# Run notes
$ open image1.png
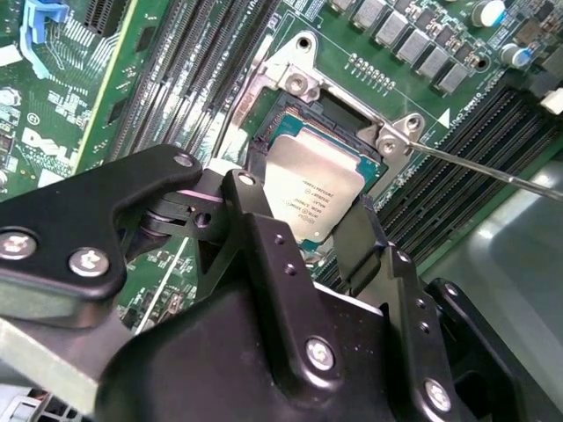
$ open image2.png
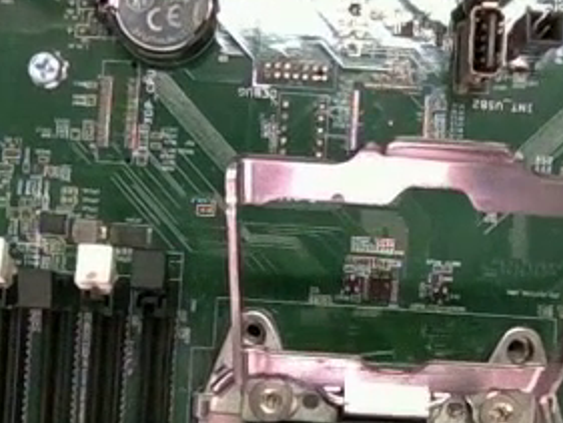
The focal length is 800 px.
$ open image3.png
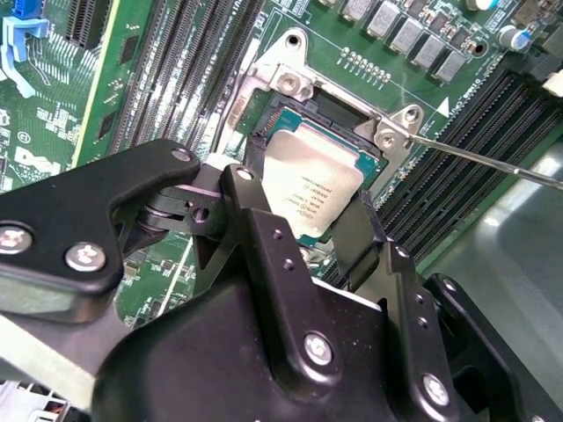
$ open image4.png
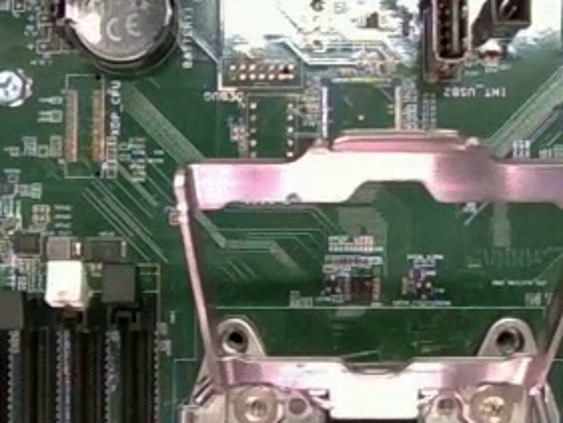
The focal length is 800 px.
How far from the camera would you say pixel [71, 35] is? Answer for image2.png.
17.0 cm.
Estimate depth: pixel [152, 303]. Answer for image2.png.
15.2 cm.
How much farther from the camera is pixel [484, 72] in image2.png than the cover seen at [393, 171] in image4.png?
4.8 cm.
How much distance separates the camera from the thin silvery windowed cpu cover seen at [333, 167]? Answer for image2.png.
11.2 cm.
